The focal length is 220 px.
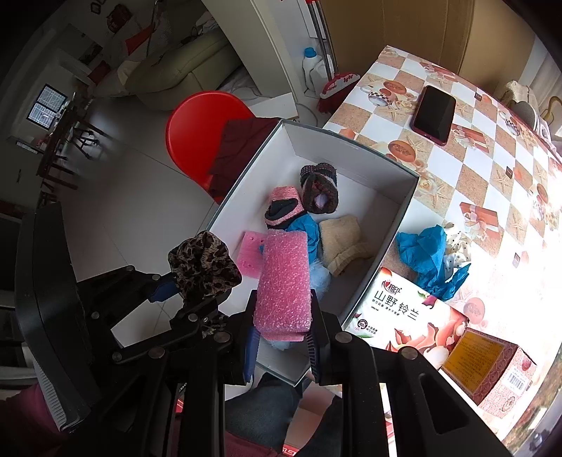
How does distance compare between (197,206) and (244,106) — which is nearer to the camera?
(244,106)

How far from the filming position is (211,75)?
0.955 meters

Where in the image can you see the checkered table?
[491, 168]

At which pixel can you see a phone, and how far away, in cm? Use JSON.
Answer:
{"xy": [435, 114], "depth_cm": 29.3}

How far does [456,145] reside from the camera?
28.3 cm

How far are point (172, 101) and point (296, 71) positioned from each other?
82.2cm

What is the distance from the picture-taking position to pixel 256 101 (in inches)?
45.26

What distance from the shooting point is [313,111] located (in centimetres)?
101.3

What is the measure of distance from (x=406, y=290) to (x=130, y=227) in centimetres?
165.7

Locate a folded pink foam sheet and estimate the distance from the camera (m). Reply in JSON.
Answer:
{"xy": [282, 281], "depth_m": 0.090}

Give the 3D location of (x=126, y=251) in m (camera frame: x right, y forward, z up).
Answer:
(-1.135, 1.271, -0.083)

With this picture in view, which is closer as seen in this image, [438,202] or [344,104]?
[438,202]

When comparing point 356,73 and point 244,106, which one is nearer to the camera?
point 244,106

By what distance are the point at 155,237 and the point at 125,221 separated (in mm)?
440

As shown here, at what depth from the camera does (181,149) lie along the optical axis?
600 mm

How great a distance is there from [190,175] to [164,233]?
2.194ft

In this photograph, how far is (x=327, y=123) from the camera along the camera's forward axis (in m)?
0.363

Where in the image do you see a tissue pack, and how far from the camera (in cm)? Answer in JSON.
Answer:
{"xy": [404, 316], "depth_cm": 21.9}

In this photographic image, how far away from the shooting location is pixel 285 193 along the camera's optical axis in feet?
0.976

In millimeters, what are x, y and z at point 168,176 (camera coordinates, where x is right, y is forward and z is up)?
(-755, 1243, 422)

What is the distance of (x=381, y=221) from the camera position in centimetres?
30.7
